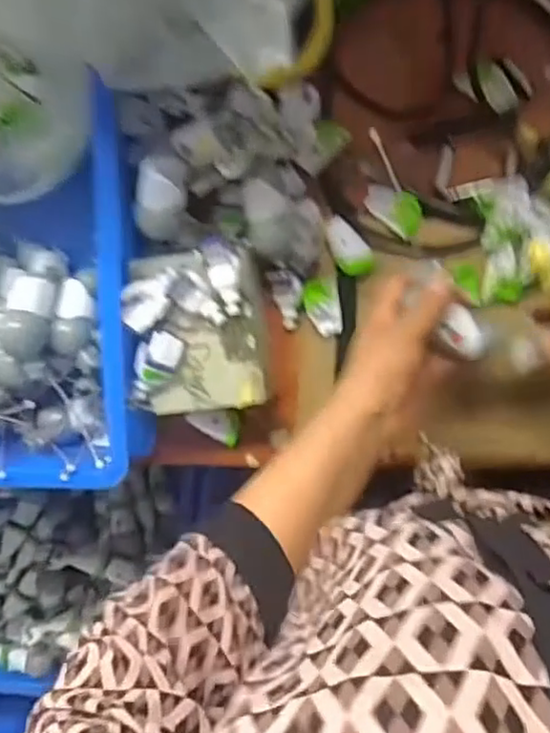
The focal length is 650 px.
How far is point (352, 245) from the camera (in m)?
0.515
